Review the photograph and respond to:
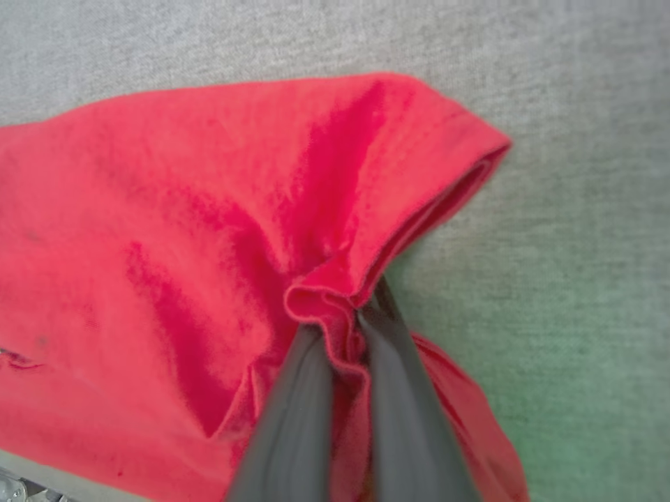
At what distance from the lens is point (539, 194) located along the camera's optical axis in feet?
0.260

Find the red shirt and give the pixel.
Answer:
(147, 230)

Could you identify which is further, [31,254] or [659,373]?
[31,254]

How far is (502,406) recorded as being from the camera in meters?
0.088

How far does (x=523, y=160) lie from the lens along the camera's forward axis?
0.261 ft

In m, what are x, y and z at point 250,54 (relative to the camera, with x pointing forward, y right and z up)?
(0.102, -0.025, 0.059)

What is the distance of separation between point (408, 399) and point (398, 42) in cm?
8.5

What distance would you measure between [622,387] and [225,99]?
0.130 meters

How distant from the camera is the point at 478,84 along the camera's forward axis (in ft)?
0.267

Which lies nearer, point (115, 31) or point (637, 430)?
point (637, 430)

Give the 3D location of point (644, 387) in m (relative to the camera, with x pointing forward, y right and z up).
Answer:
(0.076, 0.074, -0.033)

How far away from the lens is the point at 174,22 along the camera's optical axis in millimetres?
111

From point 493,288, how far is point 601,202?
3.1 cm

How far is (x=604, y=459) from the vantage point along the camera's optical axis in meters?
0.082

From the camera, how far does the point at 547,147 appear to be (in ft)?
0.254

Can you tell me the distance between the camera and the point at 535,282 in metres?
0.082

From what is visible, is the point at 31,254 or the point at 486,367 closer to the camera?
the point at 486,367

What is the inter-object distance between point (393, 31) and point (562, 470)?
4.90 inches
